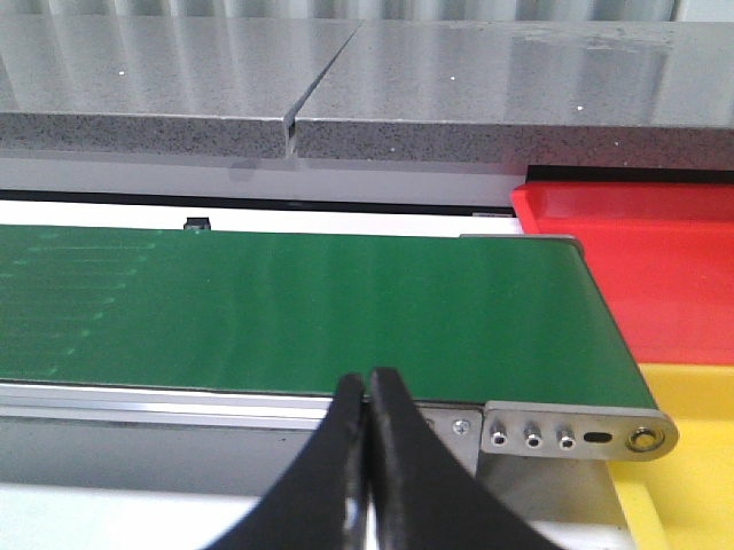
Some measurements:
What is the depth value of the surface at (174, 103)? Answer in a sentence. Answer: From the lens, the surface at (174, 103) is about 55.1 cm away.
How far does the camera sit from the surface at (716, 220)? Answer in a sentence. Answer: From where the picture was taken, the surface at (716, 220) is about 52.6 cm away.
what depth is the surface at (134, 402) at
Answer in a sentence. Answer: The camera sees the surface at (134, 402) at a depth of 25.7 cm.
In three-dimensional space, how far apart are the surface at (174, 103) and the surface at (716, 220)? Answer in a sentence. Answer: The straight-line distance between the surface at (174, 103) and the surface at (716, 220) is 52.2 cm.
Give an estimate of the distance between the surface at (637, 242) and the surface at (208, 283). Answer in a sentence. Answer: A string stretched from the surface at (637, 242) to the surface at (208, 283) would measure 37.8 cm.
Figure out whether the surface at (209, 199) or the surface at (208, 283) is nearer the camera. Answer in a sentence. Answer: Between the surface at (208, 283) and the surface at (209, 199), the lens is nearest to the surface at (208, 283).
